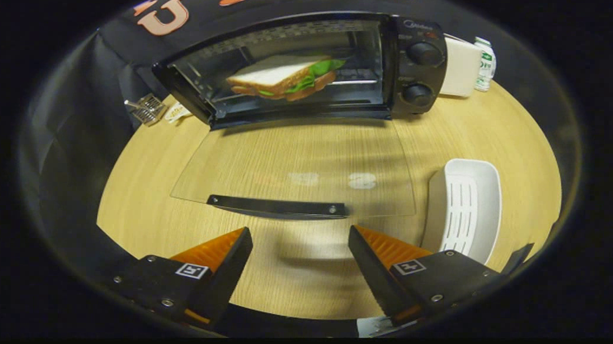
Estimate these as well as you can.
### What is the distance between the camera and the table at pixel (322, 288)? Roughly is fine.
It's roughly 161mm from the lens.

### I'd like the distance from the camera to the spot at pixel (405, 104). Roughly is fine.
Looks like 192mm.

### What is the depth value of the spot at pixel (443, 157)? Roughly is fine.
Close to 198mm.

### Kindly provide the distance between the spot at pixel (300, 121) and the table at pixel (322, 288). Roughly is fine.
Somewhere around 254mm.

